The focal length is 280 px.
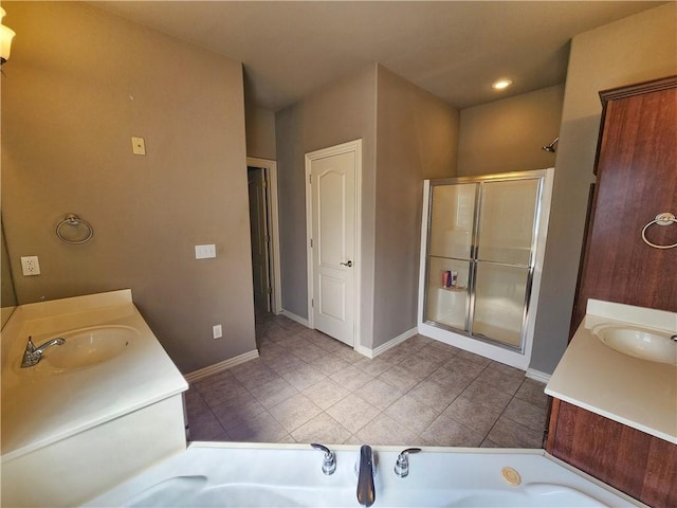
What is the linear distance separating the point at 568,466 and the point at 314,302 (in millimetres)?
2657

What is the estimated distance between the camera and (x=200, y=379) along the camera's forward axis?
238 centimetres

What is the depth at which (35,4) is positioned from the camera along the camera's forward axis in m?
1.55

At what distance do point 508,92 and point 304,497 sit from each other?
3733 mm

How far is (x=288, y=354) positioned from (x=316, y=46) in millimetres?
2739

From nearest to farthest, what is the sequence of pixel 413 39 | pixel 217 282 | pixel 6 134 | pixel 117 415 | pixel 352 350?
pixel 117 415, pixel 6 134, pixel 413 39, pixel 217 282, pixel 352 350

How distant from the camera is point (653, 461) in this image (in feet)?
2.70

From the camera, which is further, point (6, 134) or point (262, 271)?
point (262, 271)

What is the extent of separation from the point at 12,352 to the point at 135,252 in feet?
2.83

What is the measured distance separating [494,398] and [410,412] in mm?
709

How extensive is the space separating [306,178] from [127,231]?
1.82 m

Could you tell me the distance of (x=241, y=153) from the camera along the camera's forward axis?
2396 millimetres

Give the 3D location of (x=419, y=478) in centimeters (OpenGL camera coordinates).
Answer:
(27, -76, -93)

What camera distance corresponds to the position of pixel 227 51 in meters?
2.17

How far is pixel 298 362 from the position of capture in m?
2.69

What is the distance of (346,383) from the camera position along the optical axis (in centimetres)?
236

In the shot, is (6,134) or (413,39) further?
(413,39)

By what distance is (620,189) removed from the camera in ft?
4.78

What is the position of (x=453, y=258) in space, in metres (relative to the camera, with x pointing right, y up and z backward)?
(1.31, -0.05, -3.13)

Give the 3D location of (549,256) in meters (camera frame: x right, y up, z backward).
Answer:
(1.74, -0.02, -2.27)

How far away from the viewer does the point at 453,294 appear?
3289 millimetres

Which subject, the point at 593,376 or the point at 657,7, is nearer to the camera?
the point at 593,376

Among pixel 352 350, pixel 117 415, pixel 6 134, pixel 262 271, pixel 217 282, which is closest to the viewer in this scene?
pixel 117 415
